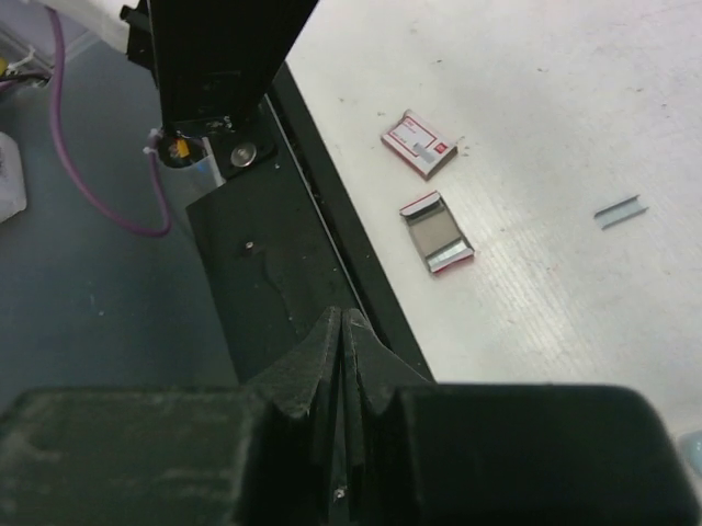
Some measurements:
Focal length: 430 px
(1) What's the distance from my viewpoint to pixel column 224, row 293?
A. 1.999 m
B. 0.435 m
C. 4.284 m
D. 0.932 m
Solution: B
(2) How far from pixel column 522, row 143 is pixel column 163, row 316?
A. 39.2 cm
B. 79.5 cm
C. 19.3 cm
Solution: A
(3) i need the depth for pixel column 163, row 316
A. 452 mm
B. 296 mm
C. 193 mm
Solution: A
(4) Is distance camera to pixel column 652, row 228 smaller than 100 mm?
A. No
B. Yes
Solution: A
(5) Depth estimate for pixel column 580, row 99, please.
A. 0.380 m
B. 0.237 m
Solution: A
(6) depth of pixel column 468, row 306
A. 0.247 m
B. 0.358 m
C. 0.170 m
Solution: B
